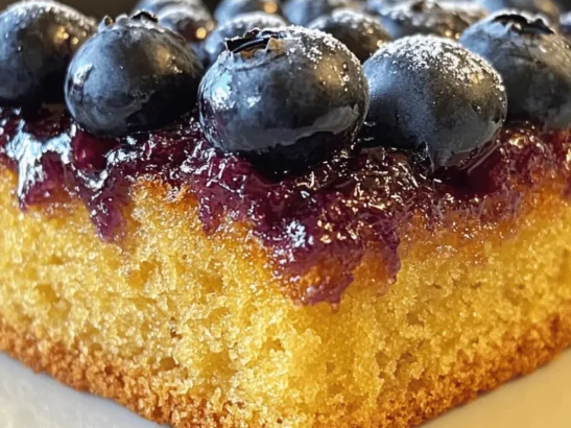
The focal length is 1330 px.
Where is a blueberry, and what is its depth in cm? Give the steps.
Position in the image: (283, 98)
Endpoints: (199, 109), (366, 88)
Apparent span = sqrt((366 - 199)^2 + (109 - 88)^2) = 168 px
Actual span ≈ 1.6 cm
Distance = focal length * actual span / apparent span = 1330 * 1.6 / 168 = 12.7 cm
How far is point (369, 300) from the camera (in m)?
0.129
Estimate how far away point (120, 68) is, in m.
0.135
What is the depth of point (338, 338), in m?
0.127
